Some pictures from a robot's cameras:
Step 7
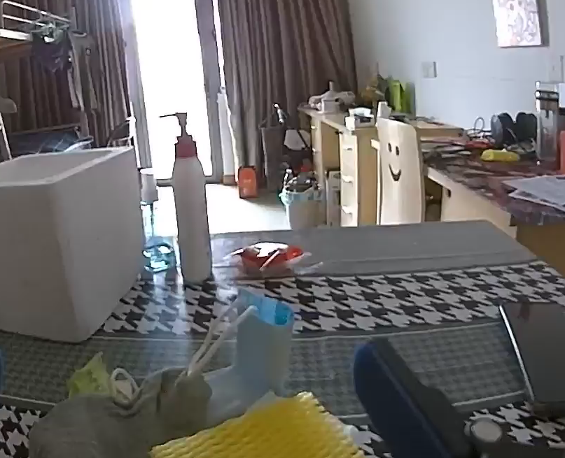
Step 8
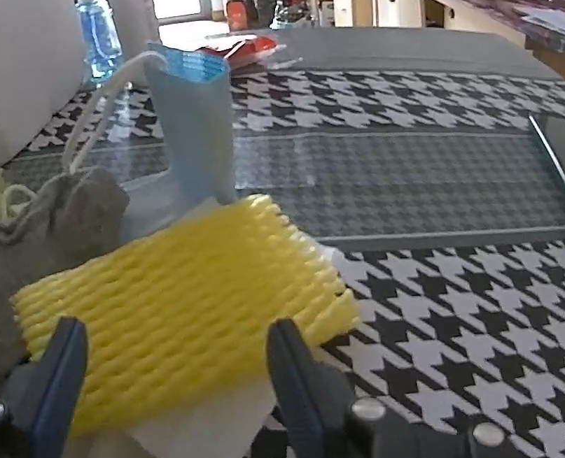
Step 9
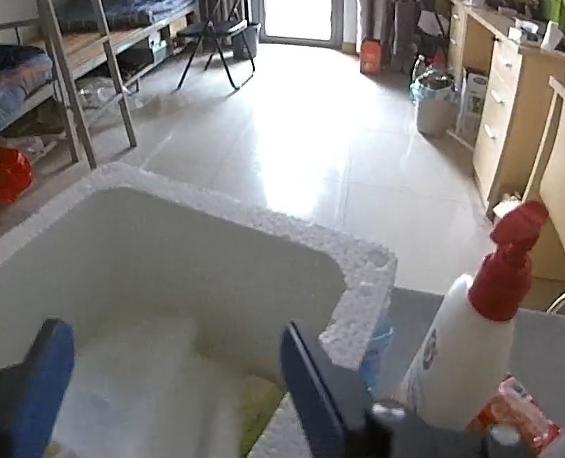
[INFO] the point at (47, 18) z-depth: 130.8 cm.
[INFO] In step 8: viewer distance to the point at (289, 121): 31.4 cm.
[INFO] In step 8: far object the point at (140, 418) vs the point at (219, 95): The point at (219, 95).
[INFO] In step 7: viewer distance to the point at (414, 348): 37.2 cm.
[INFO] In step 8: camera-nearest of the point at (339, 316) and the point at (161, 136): The point at (339, 316).
